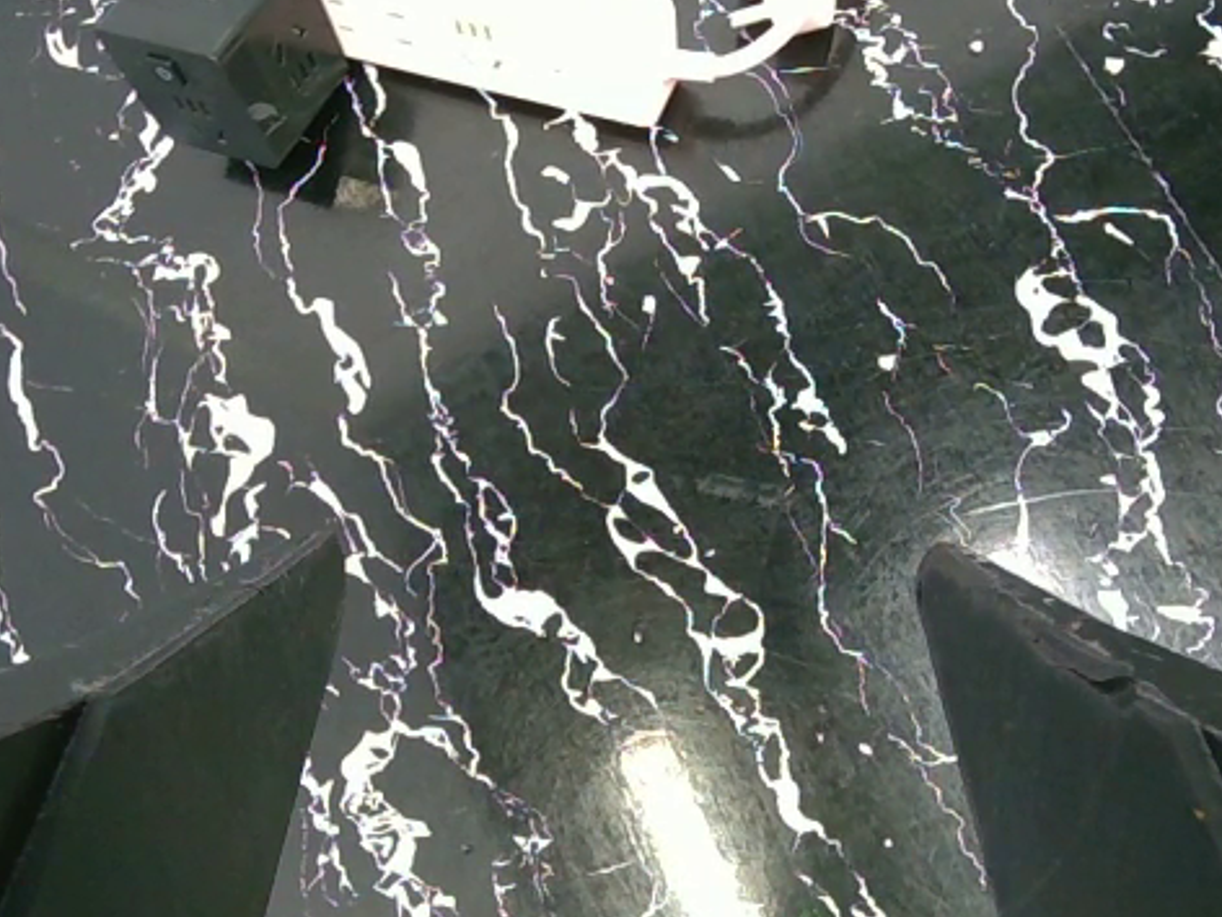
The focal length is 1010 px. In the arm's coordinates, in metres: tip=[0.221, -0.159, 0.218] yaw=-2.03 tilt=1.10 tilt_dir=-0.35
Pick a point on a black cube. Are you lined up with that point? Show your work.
Black cube: at (218, 34)
Spot straight below the gripper: (758, 629)
Offset right in the picture ~ -0.186 m
Offset up in the picture ~ 0.207 m
Picture right, in the arm's axes = (cos(yaw), sin(yaw)) = (cos(-2.03), sin(-2.03)) = (-0.443, -0.896)
Picture up, in the arm's axes = (-sin(yaw), cos(yaw)) = (0.896, -0.443)
Move = offset right * picture right + offset up * picture up = -0.186 * (-0.443, -0.896) + 0.207 * (0.896, -0.443) = (0.268, 0.075) m
Goal = tip + move = (0.221, -0.159) + (0.268, 0.075) = (0.489, -0.084) m
Distance to move = sqrt(0.268**2 + 0.075**2) = 0.278 m
Lined up (within 0.02 m)? 0.278 >= 0.02, so no
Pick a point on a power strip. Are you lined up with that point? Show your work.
Power strip: at (519, 29)
Spot straight below the gripper: (758, 629)
Offset right in the picture ~ -0.083 m
Offset up in the picture ~ 0.217 m
Picture right, in the arm's axes = (cos(yaw), sin(yaw)) = (cos(-2.03), sin(-2.03)) = (-0.443, -0.896)
Picture up, in the arm's axes = (-sin(yaw), cos(yaw)) = (0.896, -0.443)
Move = offset right * picture right + offset up * picture up = -0.083 * (-0.443, -0.896) + 0.217 * (0.896, -0.443) = (0.231, -0.022) m
Goal = tip + move = (0.221, -0.159) + (0.231, -0.022) = (0.452, -0.181) m
Distance to move = sqrt(0.231**2 + (-0.022)**2) = 0.232 m
Lined up (within 0.02 m)? 0.232 >= 0.02, so no
